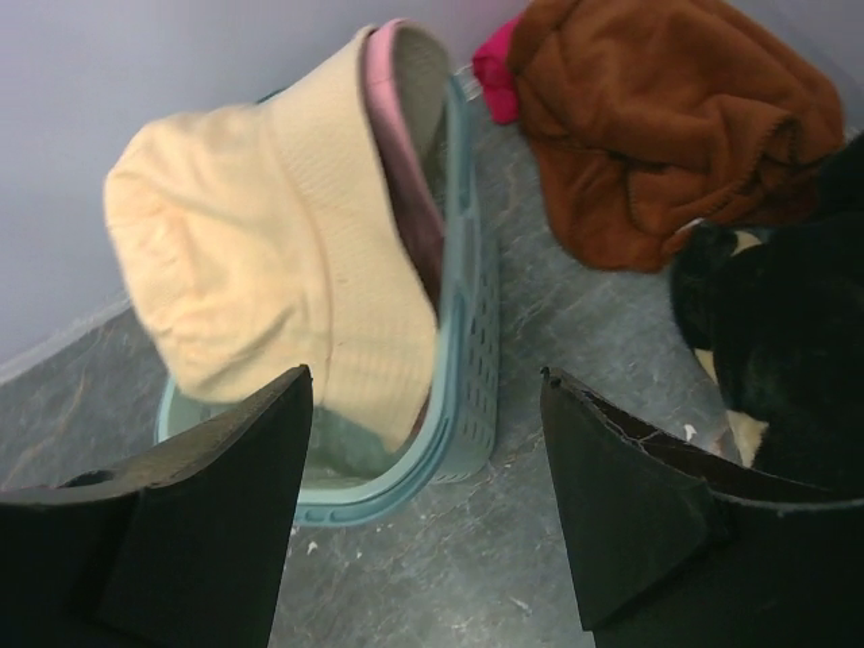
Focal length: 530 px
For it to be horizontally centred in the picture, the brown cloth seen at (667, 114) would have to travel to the left.
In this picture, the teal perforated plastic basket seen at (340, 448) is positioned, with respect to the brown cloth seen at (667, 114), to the left.
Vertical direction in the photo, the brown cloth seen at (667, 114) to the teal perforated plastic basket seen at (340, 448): down.
